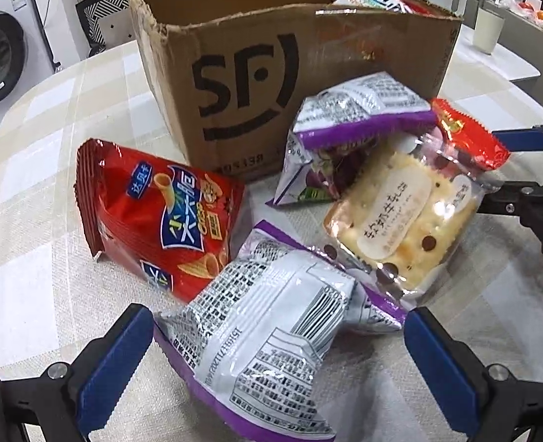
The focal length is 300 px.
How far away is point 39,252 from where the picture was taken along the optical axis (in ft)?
0.72

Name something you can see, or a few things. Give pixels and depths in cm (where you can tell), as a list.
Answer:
- small red packet (469, 133)
- red chips bag (160, 217): 15.8 cm
- silver-and-purple snack bag (268, 344)
- open cardboard box (287, 74): 18.3 cm
- checked cloth (42, 295): 19.3 cm
- clear cracker packet (400, 217)

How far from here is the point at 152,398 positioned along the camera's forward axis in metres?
0.15

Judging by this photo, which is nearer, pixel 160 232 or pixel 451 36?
pixel 160 232

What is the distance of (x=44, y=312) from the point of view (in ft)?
0.61

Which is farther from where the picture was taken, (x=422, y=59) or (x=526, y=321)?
(x=422, y=59)

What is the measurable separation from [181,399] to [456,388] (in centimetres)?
15.4

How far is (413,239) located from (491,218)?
0.13 m

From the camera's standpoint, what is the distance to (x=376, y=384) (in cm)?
15.6

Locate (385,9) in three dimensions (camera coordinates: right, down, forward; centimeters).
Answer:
(8.1, -15.1, 16.5)

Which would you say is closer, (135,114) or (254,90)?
(254,90)

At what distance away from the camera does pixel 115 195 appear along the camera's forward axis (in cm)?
14.6

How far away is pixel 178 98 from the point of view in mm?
165

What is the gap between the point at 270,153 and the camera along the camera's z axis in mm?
238

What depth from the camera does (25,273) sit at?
205 millimetres

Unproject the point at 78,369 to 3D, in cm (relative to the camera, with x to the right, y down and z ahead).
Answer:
(-5.6, 4.3, 6.6)

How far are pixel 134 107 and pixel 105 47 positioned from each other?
2.69 metres

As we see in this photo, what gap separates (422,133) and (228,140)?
0.13m
